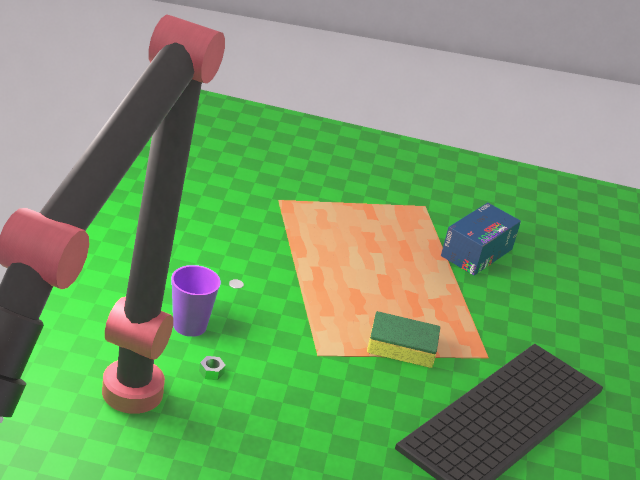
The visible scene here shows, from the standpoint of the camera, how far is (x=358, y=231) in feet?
7.173

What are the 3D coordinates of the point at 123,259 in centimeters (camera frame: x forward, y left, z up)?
(201.3, 31.7, -3.1)

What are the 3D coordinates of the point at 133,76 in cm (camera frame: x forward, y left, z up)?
(437.1, 65.4, 57.3)

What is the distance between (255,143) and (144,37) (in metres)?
2.380

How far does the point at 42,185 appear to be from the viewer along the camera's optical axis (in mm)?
3731

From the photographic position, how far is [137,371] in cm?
170.3

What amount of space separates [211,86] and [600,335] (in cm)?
259.2

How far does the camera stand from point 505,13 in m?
4.853

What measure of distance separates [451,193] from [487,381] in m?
0.547

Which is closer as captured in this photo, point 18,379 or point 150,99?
point 18,379

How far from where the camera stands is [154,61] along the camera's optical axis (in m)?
1.459

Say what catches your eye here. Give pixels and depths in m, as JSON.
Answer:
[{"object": "box", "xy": [480, 238], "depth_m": 2.115}, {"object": "keyboard", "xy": [500, 418], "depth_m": 1.822}]

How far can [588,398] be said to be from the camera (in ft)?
6.226

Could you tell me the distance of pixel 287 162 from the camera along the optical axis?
2.340 metres

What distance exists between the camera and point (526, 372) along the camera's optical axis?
75.49 inches

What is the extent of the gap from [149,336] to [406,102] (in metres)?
3.009

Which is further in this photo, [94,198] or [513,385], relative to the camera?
[513,385]
